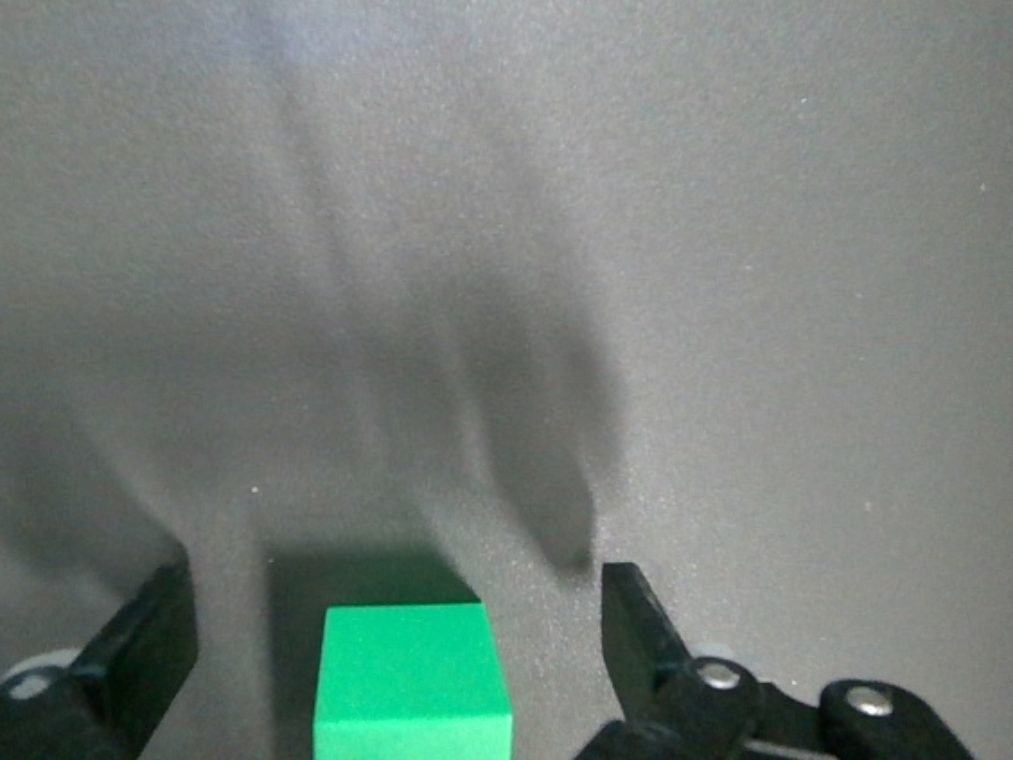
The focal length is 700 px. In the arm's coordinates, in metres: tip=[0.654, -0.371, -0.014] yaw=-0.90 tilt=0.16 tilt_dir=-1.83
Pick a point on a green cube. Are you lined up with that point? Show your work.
Green cube: pixel (412, 689)
Where the gripper would land: (400, 610)
Error right in the image: about 0.001 m
Error up in the image: about 0.011 m (as if seen from straight overhead; perspective puts the point's pixel below the landing spot)
Image right, in the arm's axes = (cos(yaw), sin(yaw)) = (cos(-0.90), sin(-0.90)) = (0.622, -0.783)
Image up, in the arm's axes = (-sin(yaw), cos(yaw)) = (0.783, 0.622)
Move = error right * image right + error up * image up = 0.001 * (0.622, -0.783) + 0.011 * (0.783, 0.622) = (0.009, 0.006) m
Goal = tip + move = (0.654, -0.371) + (0.009, 0.006) = (0.663, -0.365) m
Distance to move = sqrt(0.009^2 + 0.006^2) = 0.011 m
Lined up (within 0.02 m)? 0.011 < 0.02, so yes
